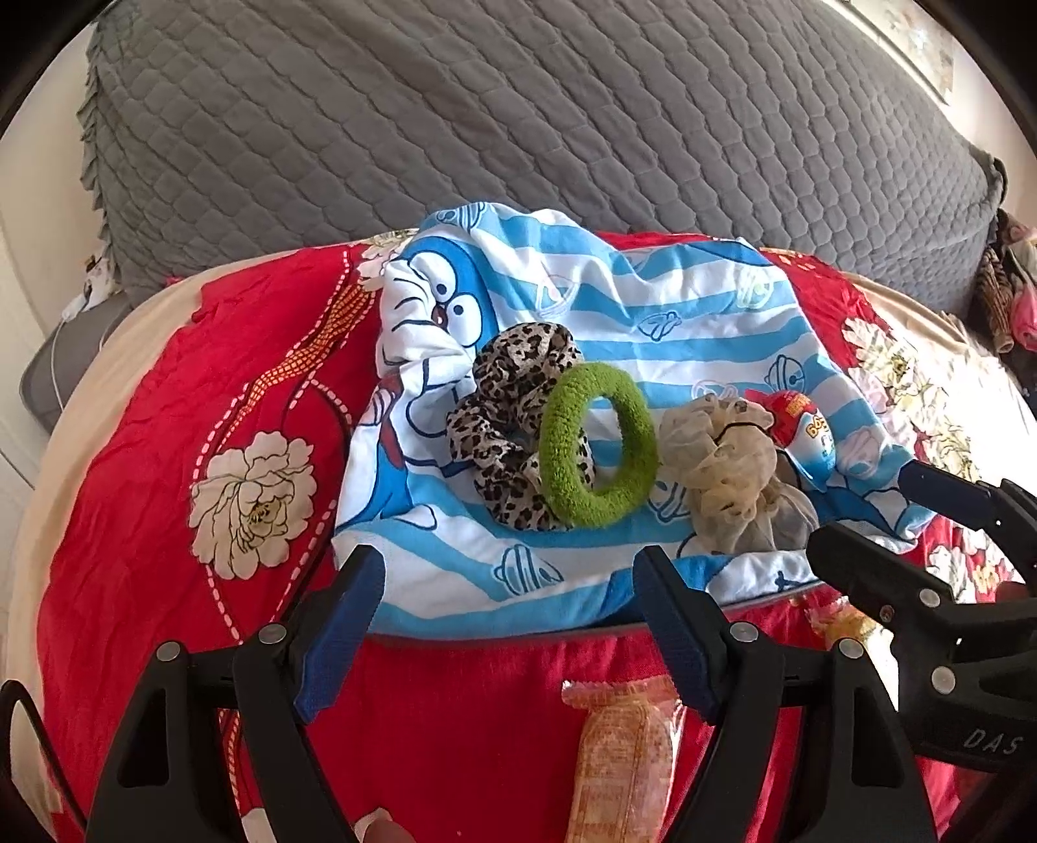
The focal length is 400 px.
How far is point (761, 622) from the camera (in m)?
0.16
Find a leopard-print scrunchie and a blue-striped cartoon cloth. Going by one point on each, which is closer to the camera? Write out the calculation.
Leopard-print scrunchie: pixel (512, 422), depth ≈ 21.1 cm
Blue-striped cartoon cloth: pixel (649, 325), depth ≈ 26.5 cm
Comparison: 21.1 < 26.5
Closer to the camera: leopard-print scrunchie
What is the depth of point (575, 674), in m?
0.16
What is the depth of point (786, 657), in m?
0.06
